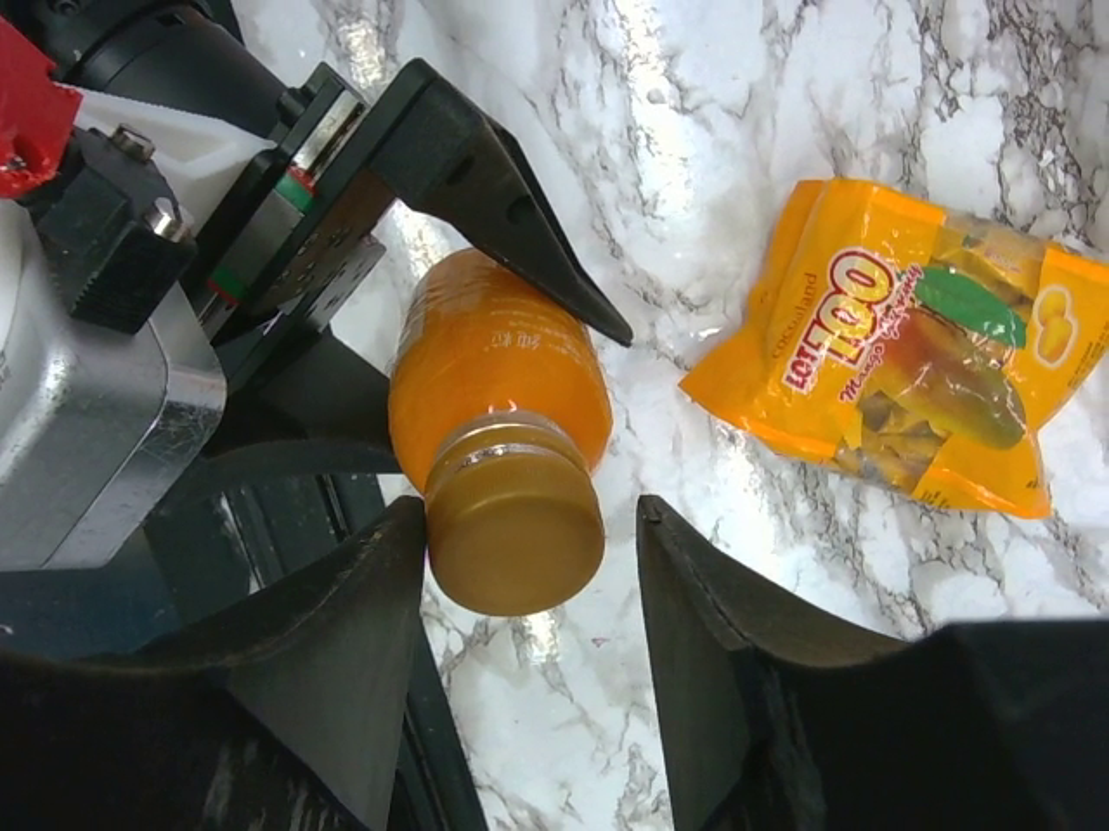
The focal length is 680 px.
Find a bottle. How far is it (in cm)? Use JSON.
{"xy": [498, 397], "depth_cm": 16.6}
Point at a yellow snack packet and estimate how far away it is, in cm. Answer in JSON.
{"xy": [903, 355], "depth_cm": 30.9}
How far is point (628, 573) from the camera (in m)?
0.42
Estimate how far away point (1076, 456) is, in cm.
38.4
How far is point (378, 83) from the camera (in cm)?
36.4
